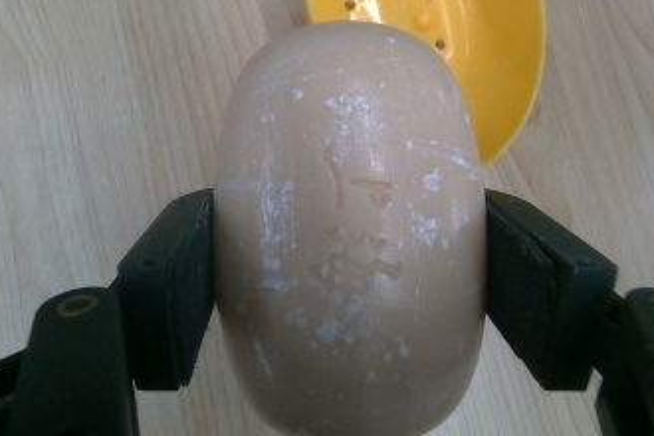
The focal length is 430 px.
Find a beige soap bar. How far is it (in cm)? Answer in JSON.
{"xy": [349, 215], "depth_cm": 7.0}
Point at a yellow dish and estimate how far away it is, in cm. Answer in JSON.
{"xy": [466, 4], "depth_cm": 17.4}
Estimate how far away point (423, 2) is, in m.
0.179
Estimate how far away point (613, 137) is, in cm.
19.1
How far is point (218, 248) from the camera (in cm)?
8.0
